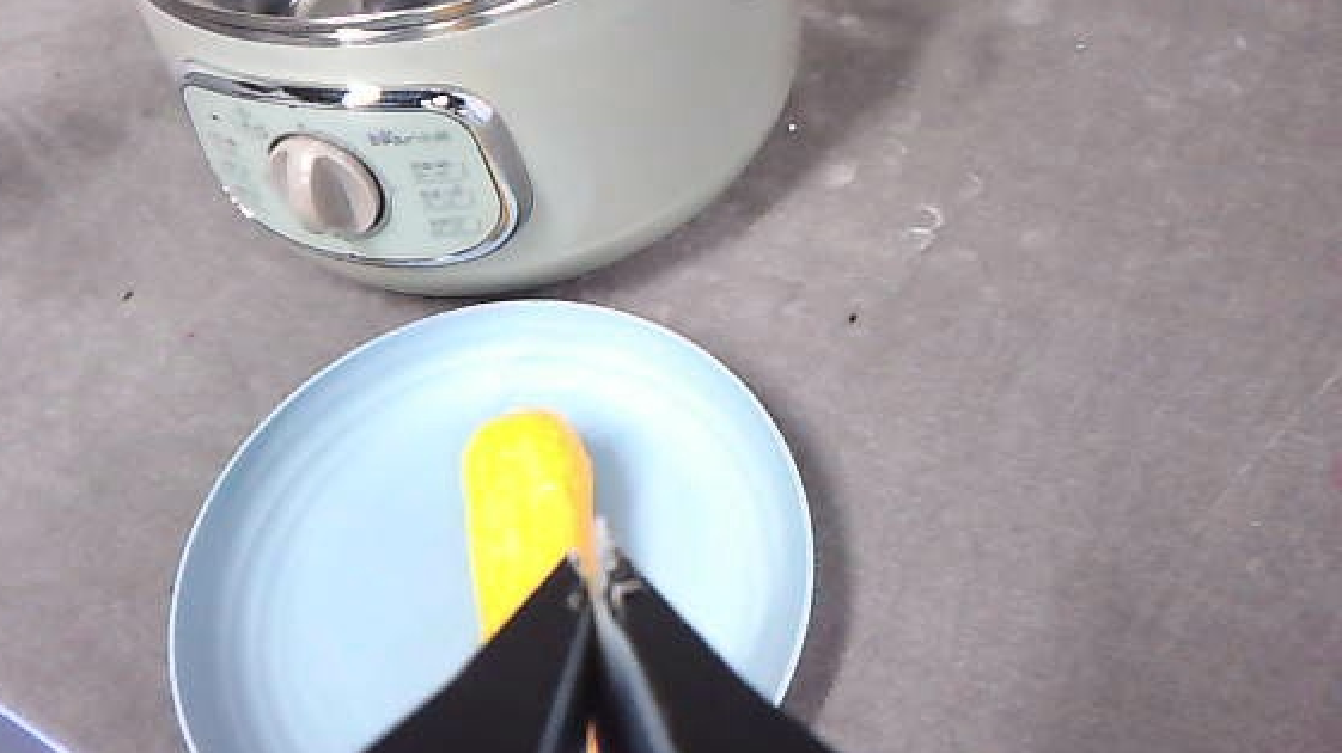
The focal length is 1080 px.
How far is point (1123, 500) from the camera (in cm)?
33.6
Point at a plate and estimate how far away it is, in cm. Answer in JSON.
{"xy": [326, 543], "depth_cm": 36.9}
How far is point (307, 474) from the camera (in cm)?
38.0
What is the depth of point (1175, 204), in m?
0.396
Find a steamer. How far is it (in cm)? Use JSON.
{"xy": [529, 111], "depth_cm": 33.6}
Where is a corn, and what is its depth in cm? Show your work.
Pixel: (522, 493)
Edges: (466, 528), (595, 517)
Size in pixels = sqrt((595 - 466)**2 + (528 - 517)**2) = 129 px
Real size ~ 4.0 cm
Depth = focal length * real size / size in pixels = 1080 * 4.0 / 129 = 33.5 cm
